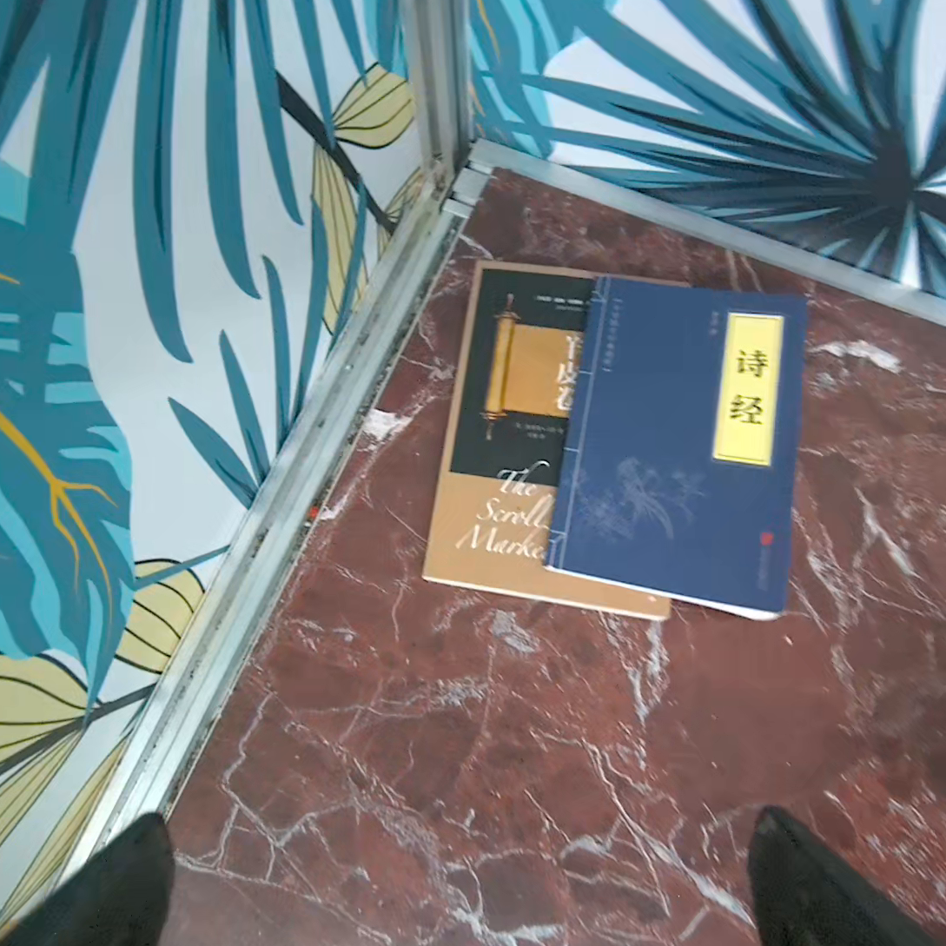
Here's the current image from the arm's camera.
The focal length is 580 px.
Is the navy book at <672, 502> more than 0.05 metres wide, edge to edge? Answer: Yes
How long is the navy book at <672, 502> please? Roughly is fine. Answer in a sentence. Answer: The longest visible dimension of the navy book at <672, 502> is 0.18 metres.
Estimate how far the tan-and-dark book at <527, 311> lies from the navy book at <672, 502> in the physical scene. Roughly is fine. Answer in a sentence. Answer: The segment joining the navy book at <672, 502> and the tan-and-dark book at <527, 311> has a length of 0.15 metres.
From where this photo was taken, how far away is the tan-and-dark book at <527, 311>? Roughly is fine. Answer in a sentence. Answer: The distance from the camera to the tan-and-dark book at <527, 311> is 0.39 metres.
